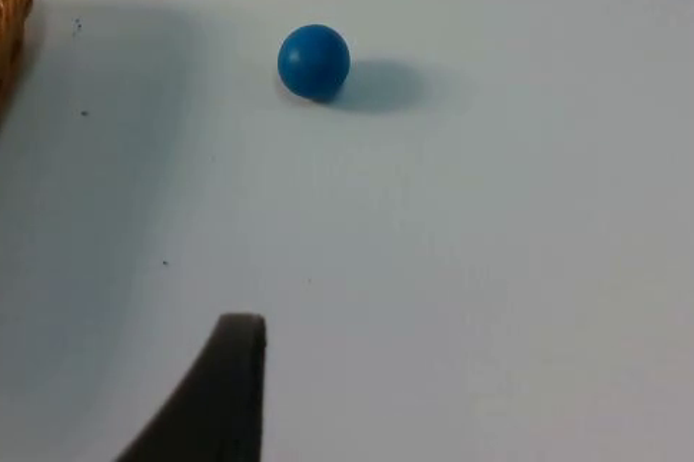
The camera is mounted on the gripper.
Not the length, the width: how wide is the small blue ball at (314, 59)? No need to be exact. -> 4 cm
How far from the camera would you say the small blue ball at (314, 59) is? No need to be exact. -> 50 cm
